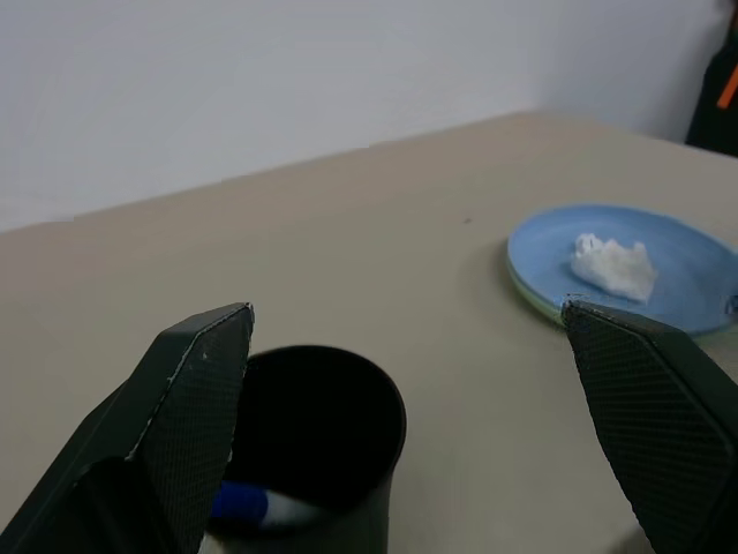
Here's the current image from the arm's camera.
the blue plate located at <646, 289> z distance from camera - 370 mm.
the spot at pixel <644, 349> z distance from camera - 73 mm.
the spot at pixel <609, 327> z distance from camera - 84 mm.
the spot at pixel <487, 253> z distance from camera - 442 mm.
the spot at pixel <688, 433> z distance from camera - 63 mm.
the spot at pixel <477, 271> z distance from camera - 417 mm.
